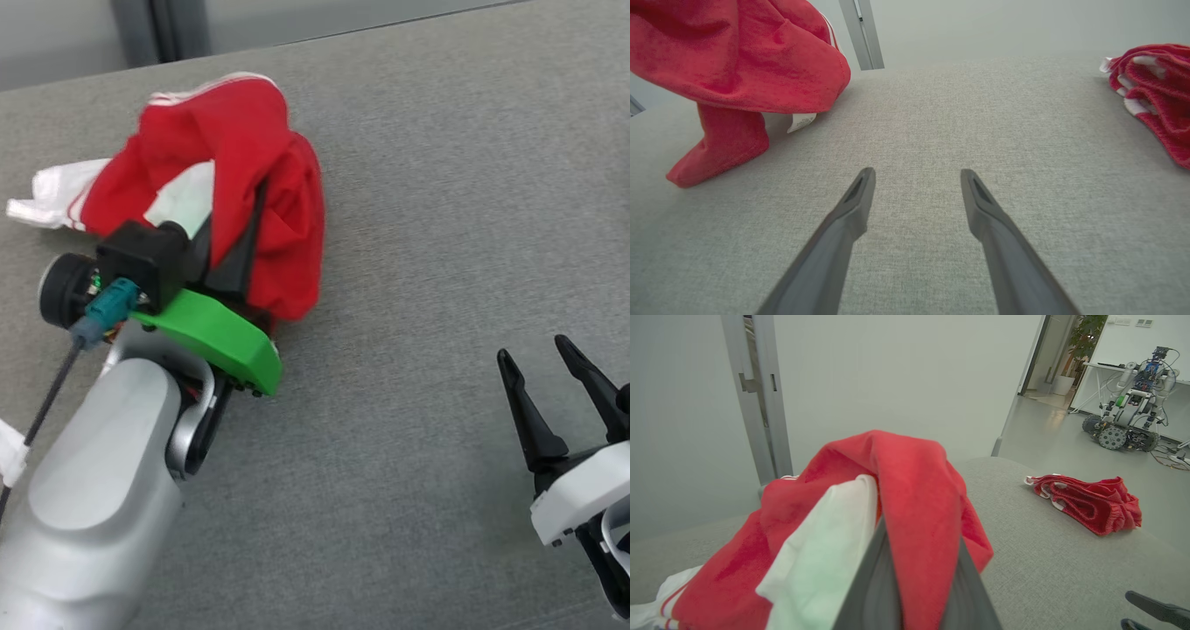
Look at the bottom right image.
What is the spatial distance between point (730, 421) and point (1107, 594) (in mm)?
682

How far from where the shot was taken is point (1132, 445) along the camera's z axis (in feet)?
7.629

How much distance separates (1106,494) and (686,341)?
0.732 m

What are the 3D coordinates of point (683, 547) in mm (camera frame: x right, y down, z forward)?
(-246, 89, 216)

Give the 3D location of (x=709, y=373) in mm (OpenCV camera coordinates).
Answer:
(-371, -171, 372)

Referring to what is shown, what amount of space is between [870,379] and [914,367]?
14.4cm

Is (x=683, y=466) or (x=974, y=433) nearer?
(x=683, y=466)

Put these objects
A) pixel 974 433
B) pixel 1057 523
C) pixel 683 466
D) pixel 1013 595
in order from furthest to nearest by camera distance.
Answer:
pixel 974 433, pixel 683 466, pixel 1057 523, pixel 1013 595

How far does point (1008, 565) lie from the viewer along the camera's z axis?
0.832ft

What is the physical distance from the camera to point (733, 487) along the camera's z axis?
1.604 ft

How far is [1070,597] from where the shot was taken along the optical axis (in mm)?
231

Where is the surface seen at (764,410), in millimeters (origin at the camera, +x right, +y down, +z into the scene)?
(-317, -121, 456)

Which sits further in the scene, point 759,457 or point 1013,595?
point 759,457

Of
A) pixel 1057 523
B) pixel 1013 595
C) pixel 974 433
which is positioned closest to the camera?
pixel 1013 595

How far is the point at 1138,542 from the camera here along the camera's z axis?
13.28 inches

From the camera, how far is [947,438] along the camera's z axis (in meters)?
0.850

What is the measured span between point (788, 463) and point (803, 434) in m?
0.083

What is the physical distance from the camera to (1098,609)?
0.222 metres

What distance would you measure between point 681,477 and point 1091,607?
0.712 metres

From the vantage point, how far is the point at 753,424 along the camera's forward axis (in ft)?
1.494

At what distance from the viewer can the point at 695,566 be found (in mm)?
199

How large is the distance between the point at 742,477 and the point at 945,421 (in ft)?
2.095

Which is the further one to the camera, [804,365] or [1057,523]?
[804,365]
